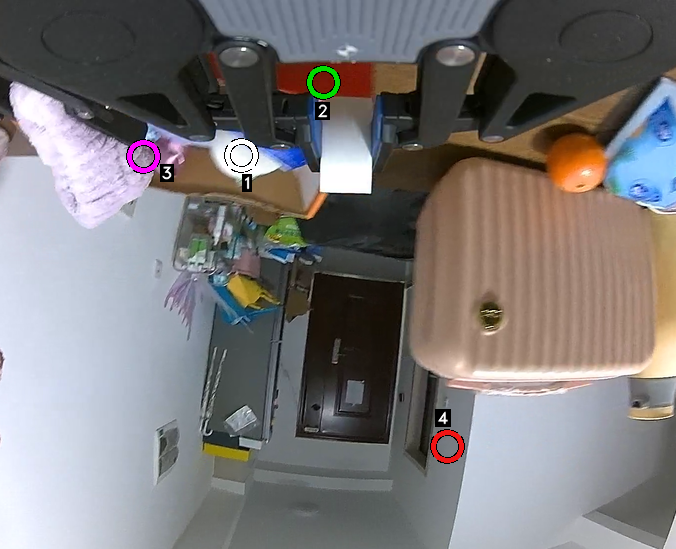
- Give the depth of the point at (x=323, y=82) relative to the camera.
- 20.8cm
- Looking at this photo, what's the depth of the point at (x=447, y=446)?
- 275.0cm
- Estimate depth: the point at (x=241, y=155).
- 26.0cm
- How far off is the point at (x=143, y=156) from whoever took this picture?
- 17.7cm
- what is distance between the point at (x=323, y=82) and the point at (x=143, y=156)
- 11.7cm
